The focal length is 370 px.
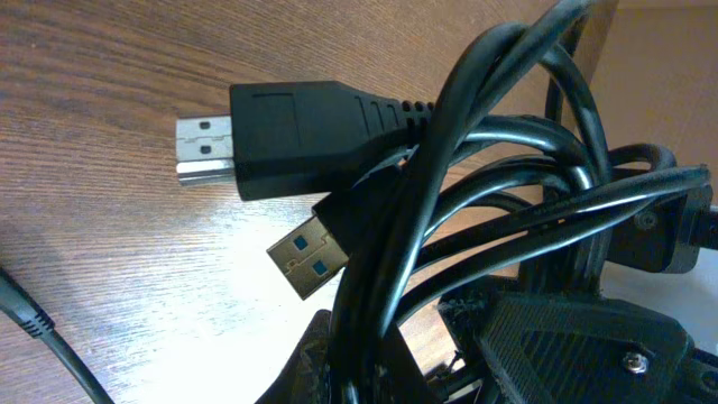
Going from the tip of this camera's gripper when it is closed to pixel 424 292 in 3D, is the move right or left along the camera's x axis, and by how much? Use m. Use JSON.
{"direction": "right", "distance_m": 0.020}

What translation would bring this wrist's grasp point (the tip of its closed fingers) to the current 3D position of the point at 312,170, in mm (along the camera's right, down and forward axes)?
(-12, -43, 6)

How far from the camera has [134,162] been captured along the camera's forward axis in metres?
0.17

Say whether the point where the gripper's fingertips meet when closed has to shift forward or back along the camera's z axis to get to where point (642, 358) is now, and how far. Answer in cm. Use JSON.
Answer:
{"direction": "forward", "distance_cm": 2.3}

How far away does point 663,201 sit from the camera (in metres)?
0.15

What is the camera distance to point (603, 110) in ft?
2.54

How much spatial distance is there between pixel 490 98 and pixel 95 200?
0.567 ft

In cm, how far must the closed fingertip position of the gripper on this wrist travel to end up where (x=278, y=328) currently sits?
20.6

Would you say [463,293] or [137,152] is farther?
[137,152]

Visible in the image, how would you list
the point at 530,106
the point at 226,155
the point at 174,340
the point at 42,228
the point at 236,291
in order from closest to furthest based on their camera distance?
the point at 226,155, the point at 42,228, the point at 174,340, the point at 236,291, the point at 530,106

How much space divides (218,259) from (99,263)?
2.47 inches

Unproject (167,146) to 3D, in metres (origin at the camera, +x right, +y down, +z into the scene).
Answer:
(-0.096, -0.028, 0.181)

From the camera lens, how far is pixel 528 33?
0.300ft

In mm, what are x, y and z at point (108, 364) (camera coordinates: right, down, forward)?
(-134, 86, 192)

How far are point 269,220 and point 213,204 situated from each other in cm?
4.3

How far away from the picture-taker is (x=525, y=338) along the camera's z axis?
0.355 ft

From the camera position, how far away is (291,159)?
0.10 m

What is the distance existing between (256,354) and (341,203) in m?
0.21

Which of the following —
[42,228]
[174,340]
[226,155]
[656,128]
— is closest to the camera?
[226,155]

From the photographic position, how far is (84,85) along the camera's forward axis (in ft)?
0.49

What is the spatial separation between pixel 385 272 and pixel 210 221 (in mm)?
159

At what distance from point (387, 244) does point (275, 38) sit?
0.559 ft

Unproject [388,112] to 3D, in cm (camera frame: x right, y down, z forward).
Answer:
(0.9, -2.8, 11.3)

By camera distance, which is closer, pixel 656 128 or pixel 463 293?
pixel 463 293

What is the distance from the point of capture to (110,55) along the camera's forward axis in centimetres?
15.4

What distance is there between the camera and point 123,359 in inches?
7.76
